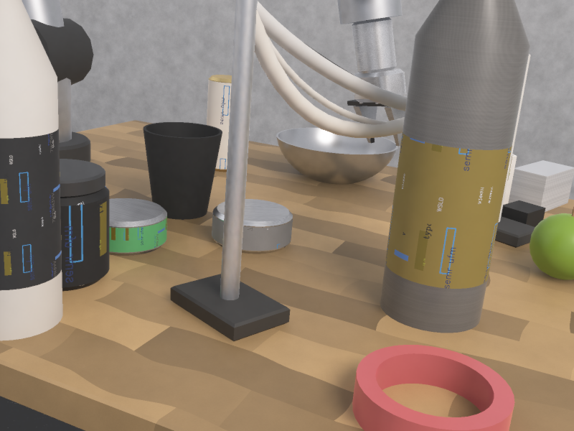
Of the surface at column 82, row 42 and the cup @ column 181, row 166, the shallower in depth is the cup @ column 181, row 166.
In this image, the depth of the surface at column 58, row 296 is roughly 0.531 m.
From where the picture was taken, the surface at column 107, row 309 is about 0.564 m away.
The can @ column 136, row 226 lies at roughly 0.667 m from the camera.
